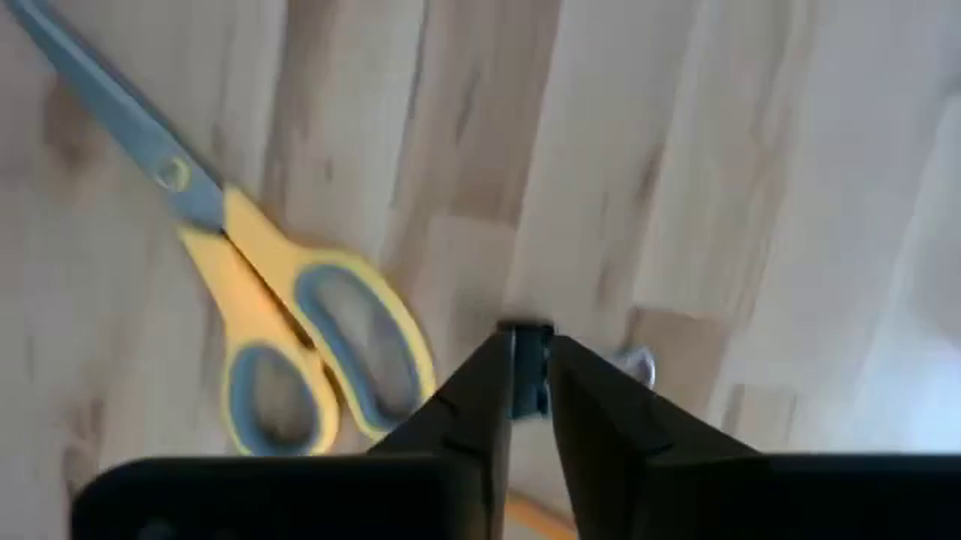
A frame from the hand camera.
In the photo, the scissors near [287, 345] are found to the left of the gripper.
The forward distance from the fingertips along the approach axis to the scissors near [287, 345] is 5 centimeters.
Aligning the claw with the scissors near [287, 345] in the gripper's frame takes 8 centimeters left and 3 centimeters down.
